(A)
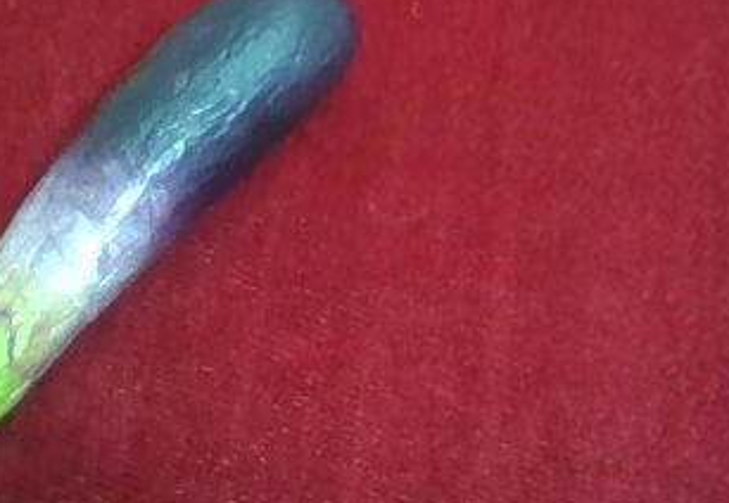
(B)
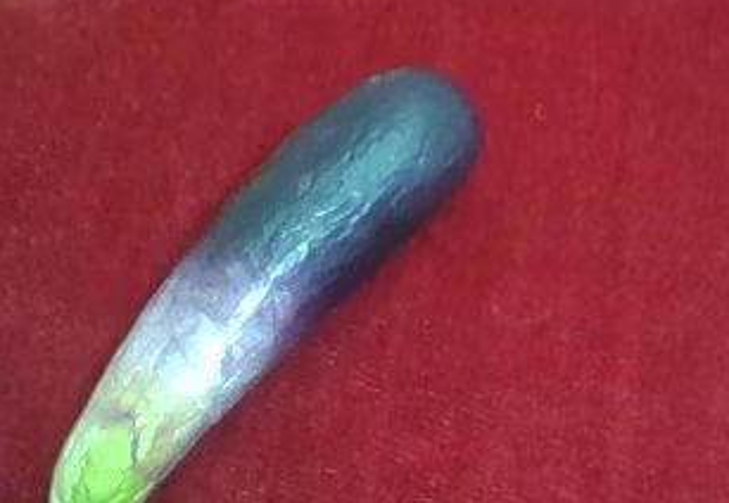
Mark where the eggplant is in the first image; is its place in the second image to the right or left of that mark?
right
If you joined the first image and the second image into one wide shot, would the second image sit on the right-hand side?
no
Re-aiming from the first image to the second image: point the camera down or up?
up
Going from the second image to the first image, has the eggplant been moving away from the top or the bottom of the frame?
the bottom
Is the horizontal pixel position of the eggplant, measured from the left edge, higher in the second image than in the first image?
yes
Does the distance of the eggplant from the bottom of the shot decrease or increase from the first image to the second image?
decrease
